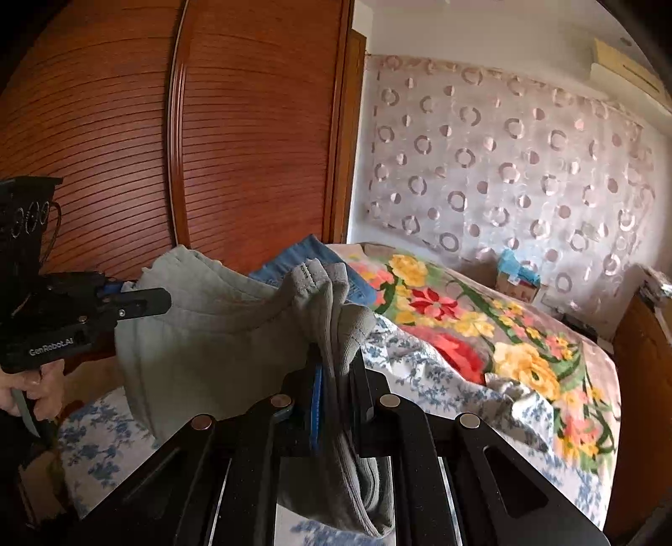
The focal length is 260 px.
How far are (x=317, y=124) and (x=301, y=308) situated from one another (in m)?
1.03

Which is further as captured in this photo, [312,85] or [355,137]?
[355,137]

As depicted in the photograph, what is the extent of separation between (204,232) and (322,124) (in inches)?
25.04

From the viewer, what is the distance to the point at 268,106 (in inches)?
28.27

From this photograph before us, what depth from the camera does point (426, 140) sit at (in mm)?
1576

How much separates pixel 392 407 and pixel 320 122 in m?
1.10

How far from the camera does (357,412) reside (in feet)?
0.24

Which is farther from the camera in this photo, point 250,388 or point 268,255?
point 268,255

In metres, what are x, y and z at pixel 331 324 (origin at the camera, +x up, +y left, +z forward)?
(-0.016, 0.001, 0.116)

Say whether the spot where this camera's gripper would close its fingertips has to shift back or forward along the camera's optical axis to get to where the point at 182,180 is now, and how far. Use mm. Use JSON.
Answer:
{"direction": "forward", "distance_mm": 484}

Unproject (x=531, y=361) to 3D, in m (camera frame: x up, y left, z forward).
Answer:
(-0.255, -0.694, 0.710)

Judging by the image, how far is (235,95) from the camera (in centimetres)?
61.0

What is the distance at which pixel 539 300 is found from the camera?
1.42 m

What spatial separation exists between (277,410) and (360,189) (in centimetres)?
222.0

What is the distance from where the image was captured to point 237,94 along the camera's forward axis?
614 millimetres

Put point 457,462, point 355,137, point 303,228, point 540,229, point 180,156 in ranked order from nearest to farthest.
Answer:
point 457,462 → point 180,156 → point 303,228 → point 540,229 → point 355,137

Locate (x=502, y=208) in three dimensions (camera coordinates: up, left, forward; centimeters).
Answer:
(53.3, -112.4, 143.7)

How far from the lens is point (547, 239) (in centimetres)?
129.5

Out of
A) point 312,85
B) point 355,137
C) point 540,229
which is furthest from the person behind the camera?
point 355,137

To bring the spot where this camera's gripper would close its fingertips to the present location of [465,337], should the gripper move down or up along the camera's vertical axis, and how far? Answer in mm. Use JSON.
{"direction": "down", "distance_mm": 128}

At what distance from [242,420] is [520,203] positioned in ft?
6.17

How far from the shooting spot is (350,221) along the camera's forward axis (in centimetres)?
229.3

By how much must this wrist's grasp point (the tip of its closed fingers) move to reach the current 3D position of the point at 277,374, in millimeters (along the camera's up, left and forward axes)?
(-9, 31, 5)

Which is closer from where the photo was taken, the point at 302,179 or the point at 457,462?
the point at 457,462

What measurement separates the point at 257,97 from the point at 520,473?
0.97m

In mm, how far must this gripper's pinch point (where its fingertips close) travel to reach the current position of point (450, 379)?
583

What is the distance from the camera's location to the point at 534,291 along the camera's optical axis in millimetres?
1282
